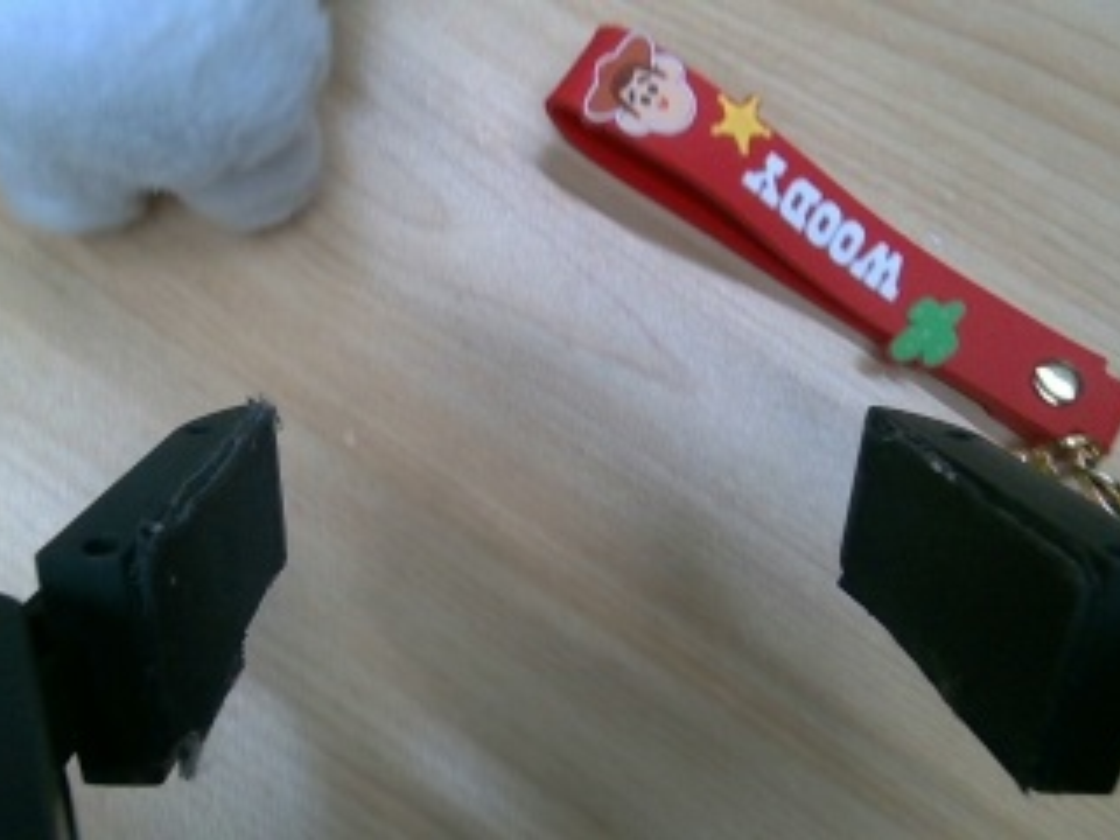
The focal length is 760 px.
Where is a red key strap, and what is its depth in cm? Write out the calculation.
Location: (684, 141)
Opposite edges: (576, 64), (1118, 425)
Size in the image = √((1118 − 576)² + (425 − 64)²) = 651 px
Real size ≈ 10.7 cm
Depth = focal length × real size ÷ size in the image = 760 × 10.7 ÷ 651 = 12.5 cm
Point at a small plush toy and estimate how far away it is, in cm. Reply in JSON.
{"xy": [127, 99], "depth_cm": 9.1}
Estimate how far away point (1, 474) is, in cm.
12.2
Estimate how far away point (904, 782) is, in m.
0.118
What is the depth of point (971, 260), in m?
0.135
